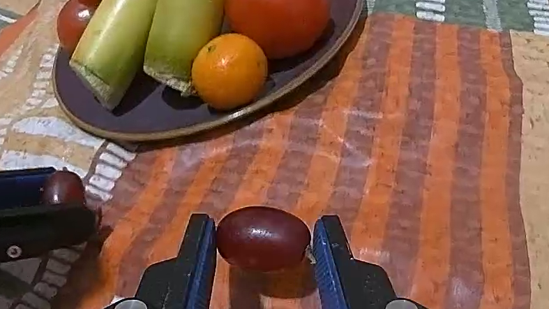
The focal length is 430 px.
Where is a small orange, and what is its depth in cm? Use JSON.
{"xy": [231, 67], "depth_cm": 18.1}
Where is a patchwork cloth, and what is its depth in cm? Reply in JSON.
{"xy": [522, 136], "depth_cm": 16.3}
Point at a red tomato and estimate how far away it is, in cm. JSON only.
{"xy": [72, 19], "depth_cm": 23.4}
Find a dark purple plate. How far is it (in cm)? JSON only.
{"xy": [151, 111], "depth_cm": 21.8}
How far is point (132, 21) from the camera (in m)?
0.208
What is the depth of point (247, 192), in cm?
17.2
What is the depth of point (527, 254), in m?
0.132
